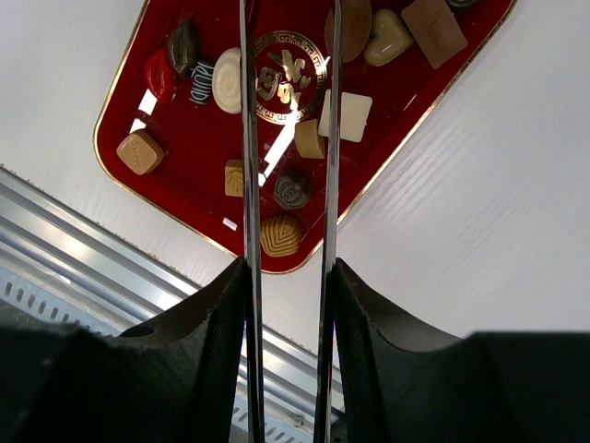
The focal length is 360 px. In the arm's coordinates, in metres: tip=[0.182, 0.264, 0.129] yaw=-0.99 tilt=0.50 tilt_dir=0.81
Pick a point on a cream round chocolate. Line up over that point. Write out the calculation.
Cream round chocolate: pixel (226, 85)
Spot straight below the gripper: (311, 190)
Offset right in the image: about -0.053 m
Offset up in the image: about 0.066 m
Image right, in the arm's axes = (cos(yaw), sin(yaw)) = (cos(-0.99), sin(-0.99)) = (0.549, -0.836)
Image up, in the arm's axes = (-sin(yaw), cos(yaw)) = (0.836, 0.549)
Move = offset right * image right + offset up * image up = -0.053 * (0.549, -0.836) + 0.066 * (0.836, 0.549) = (0.026, 0.081) m
New position = tip + move = (0.182, 0.264) + (0.026, 0.081) = (0.208, 0.345) m
Length of the move = sqrt(0.026^2 + 0.081^2) = 0.085 m
Lined up before moving (within 0.02 m)? 0.085 >= 0.02, so no
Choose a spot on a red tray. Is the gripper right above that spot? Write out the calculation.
Red tray: pixel (199, 137)
Spot straight below the gripper: (311, 190)
Offset right in the image: about -0.077 m
Offset up in the image: about 0.032 m
Image right, in the arm's axes = (cos(yaw), sin(yaw)) = (cos(-0.99), sin(-0.99)) = (0.549, -0.836)
Image up, in the arm's axes = (-sin(yaw), cos(yaw)) = (0.836, 0.549)
Move = offset right * image right + offset up * image up = -0.077 * (0.549, -0.836) + 0.032 * (0.836, 0.549) = (-0.016, 0.082) m
New position = tip + move = (0.182, 0.264) + (-0.016, 0.082) = (0.166, 0.346) m
Length of the move = sqrt((-0.016)^2 + 0.082^2) = 0.084 m
Lined up (within 0.02 m)? 0.084 >= 0.02, so no
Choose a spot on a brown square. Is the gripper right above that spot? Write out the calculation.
Brown square: pixel (433, 25)
Spot straight below the gripper: (311, 190)
Offset right in the image: about 0.064 m
Offset up in the image: about 0.098 m
Image right, in the arm's axes = (cos(yaw), sin(yaw)) = (cos(-0.99), sin(-0.99)) = (0.549, -0.836)
Image up, in the arm's axes = (-sin(yaw), cos(yaw)) = (0.836, 0.549)
Move = offset right * image right + offset up * image up = 0.064 * (0.549, -0.836) + 0.098 * (0.836, 0.549) = (0.117, 0.000) m
New position = tip + move = (0.182, 0.264) + (0.117, 0.000) = (0.299, 0.264) m
Length of the move = sqrt(0.117^2 + 0.000^2) = 0.117 m
Lined up (within 0.02 m)? 0.117 >= 0.02, so no
